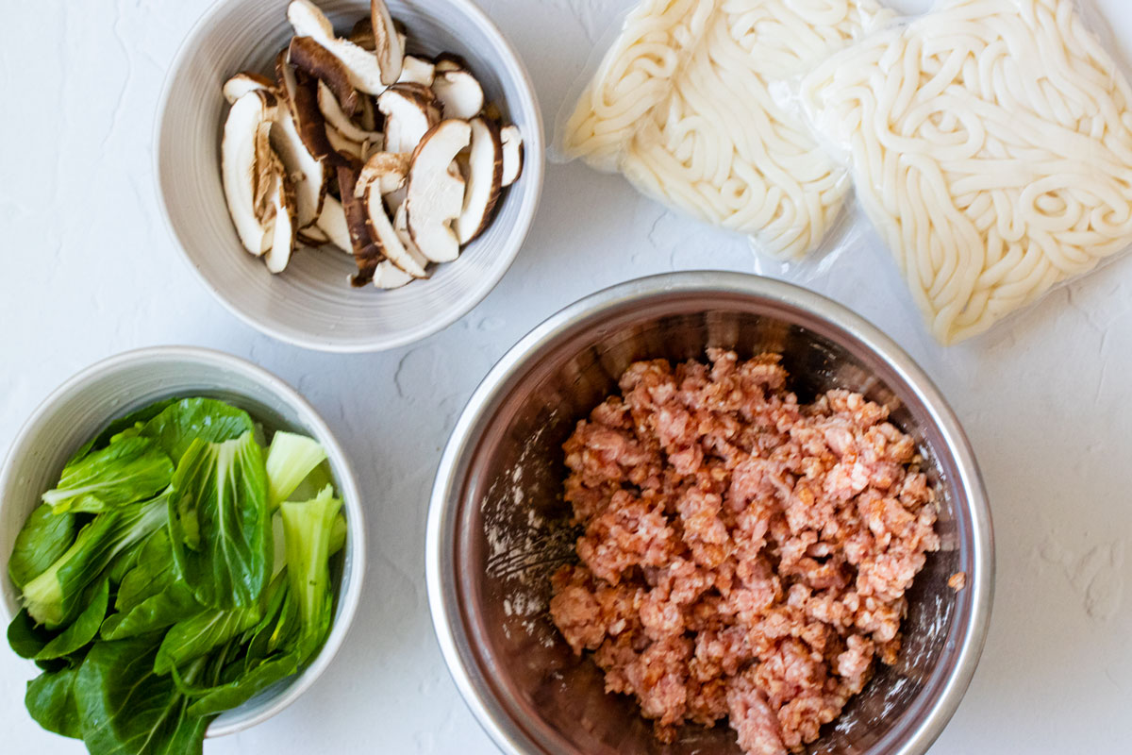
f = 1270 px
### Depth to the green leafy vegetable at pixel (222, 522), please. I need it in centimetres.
54.3 cm

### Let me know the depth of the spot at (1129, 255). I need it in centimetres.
58.0 cm

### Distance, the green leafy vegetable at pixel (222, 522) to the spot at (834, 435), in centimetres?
26.1 cm

